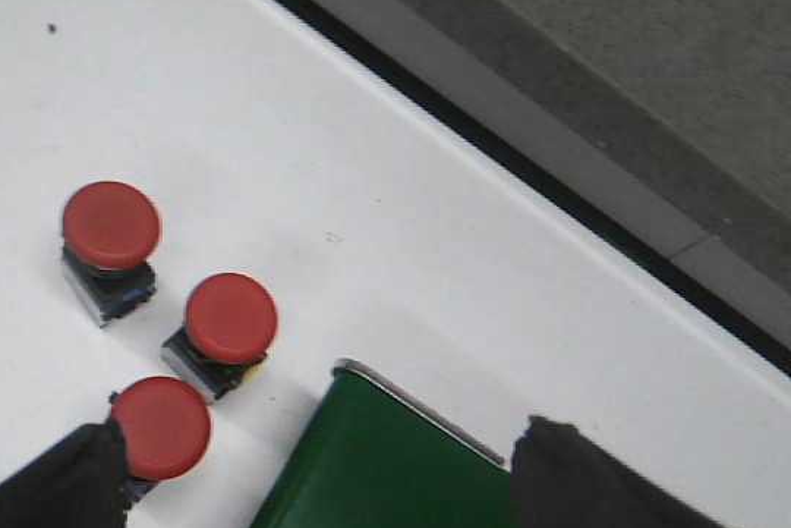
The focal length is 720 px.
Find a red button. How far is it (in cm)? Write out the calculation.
Location: (161, 412)
Edge pixels: (148, 379), (180, 475)
Apparent span = √((180 − 148)² + (475 − 379)²) = 101 px
Real span ≈ 3.8 cm
Distance from the camera = focal length × real span / apparent span = 720 × 3.8 / 101 = 27.1 cm
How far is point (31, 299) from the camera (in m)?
0.342
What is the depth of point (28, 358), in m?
0.332
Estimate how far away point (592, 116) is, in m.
0.391
